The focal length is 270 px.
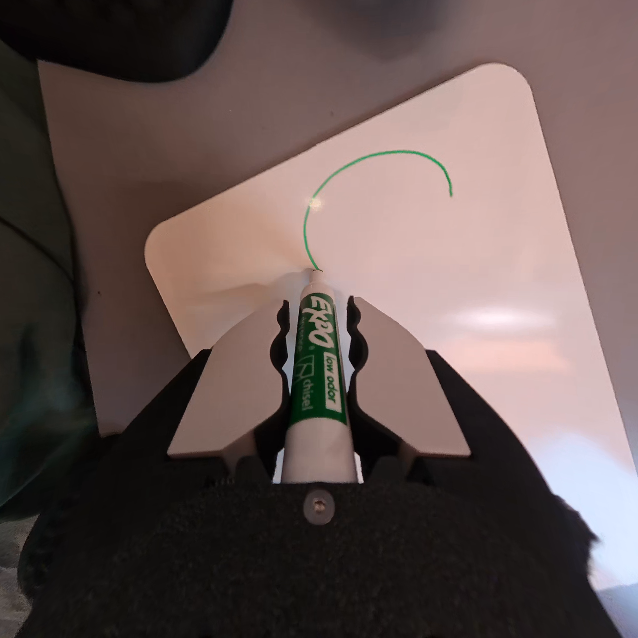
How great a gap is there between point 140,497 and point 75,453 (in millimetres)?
218

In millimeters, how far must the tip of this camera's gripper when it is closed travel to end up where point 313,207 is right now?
56

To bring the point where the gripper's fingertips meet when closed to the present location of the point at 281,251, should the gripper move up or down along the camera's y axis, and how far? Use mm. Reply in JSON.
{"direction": "up", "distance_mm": 32}

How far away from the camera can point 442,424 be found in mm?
68

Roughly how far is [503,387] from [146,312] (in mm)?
227

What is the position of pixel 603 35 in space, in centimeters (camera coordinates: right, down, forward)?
(13.7, -13.7, 12.9)

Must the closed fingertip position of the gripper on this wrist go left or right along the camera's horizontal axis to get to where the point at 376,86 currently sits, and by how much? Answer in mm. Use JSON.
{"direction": "right", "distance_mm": 31}

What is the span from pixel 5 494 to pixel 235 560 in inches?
9.52

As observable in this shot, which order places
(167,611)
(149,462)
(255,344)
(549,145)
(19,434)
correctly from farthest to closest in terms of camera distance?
(19,434)
(549,145)
(255,344)
(149,462)
(167,611)

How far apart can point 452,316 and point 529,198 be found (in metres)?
0.073

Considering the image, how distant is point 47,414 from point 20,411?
2.0 centimetres

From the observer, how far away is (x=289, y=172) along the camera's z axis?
0.151 meters

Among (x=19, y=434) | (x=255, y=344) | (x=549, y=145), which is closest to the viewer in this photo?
(x=255, y=344)

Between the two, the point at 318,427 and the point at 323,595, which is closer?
the point at 323,595

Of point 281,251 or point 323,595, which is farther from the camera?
point 281,251

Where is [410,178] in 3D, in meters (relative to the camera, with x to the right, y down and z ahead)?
(0.050, -0.077, 0.146)

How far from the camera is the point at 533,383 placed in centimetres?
15.8

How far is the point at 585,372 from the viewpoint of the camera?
0.507 ft

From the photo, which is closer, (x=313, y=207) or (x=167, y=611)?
(x=167, y=611)

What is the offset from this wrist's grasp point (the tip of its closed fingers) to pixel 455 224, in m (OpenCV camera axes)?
(0.076, -0.044, 0.004)

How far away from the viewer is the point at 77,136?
0.159 metres

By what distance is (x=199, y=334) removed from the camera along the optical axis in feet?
0.563

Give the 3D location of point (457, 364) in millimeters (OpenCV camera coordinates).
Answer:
(83, 27, 160)

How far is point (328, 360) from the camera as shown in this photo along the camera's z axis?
0.281 feet

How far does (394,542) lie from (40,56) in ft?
0.897

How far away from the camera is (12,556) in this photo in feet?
3.996

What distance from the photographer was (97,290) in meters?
0.174
